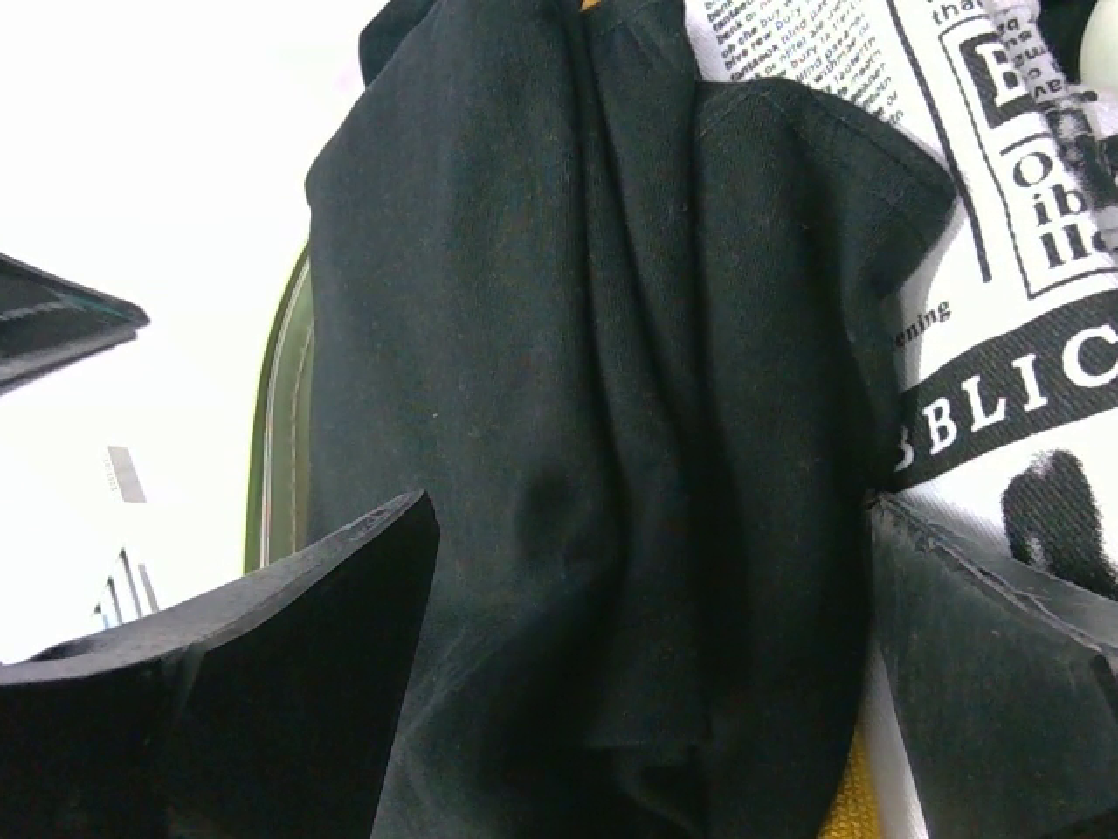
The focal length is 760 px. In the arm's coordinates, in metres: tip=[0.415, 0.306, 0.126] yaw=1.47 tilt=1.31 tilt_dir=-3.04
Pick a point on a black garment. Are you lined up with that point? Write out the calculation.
Black garment: pixel (617, 240)
Spot straight below the gripper: (644, 507)
Offset right in the picture ≈ 0.000 m
Offset up in the picture ≈ 0.056 m
Picture right, in the arm's axes = (cos(yaw), sin(yaw)) = (cos(1.47), sin(1.47)) = (0.101, 0.995)
Picture up, in the arm's axes = (-sin(yaw), cos(yaw)) = (-0.995, 0.101)
Move = offset right × picture right + offset up × picture up = 0.000 × (0.101, 0.995) + 0.056 × (-0.995, 0.101) = (-0.056, 0.006) m
New position = tip + move = (0.415, 0.306) + (-0.056, 0.006) = (0.359, 0.312) m
Distance to move = √((-0.056)² + 0.006²) = 0.056 m
Lined up (within 0.02 m)? 0.056 ≥ 0.02, so no
